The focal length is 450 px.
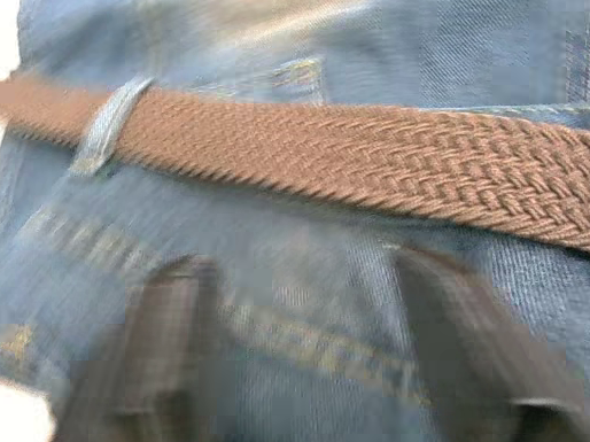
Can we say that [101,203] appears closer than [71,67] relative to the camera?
Yes

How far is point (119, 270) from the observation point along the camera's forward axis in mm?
125

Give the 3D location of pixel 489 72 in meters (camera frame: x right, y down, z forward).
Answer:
(0.062, -0.047, 0.147)

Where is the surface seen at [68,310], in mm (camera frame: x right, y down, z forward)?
(-62, 25, 121)

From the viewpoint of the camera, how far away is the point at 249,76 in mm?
183

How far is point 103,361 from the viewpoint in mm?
61

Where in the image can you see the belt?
[364, 157]

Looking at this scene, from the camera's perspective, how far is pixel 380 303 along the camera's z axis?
12.2 cm

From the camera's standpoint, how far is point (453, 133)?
4.83 inches

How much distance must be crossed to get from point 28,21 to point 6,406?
206 millimetres

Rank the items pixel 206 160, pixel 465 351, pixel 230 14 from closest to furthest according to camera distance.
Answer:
pixel 465 351 < pixel 206 160 < pixel 230 14

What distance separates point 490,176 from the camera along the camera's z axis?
0.119m

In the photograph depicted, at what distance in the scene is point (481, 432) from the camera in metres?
0.061

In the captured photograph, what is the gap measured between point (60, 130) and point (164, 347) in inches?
6.45

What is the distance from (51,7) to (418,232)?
23.6cm

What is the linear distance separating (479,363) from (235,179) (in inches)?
3.81

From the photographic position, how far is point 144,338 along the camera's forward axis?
0.208 ft

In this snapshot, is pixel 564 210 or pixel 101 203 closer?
pixel 564 210
